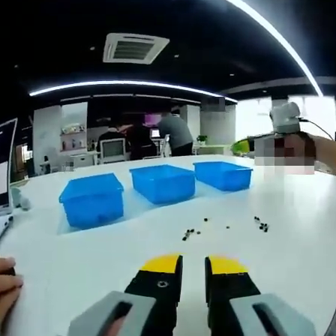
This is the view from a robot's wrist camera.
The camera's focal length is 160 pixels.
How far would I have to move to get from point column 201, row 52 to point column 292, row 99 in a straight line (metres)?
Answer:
Around 3.15 m.
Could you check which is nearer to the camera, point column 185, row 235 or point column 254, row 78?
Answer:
Should be point column 185, row 235.
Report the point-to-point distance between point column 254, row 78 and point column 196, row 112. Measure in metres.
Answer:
About 2.55 m.
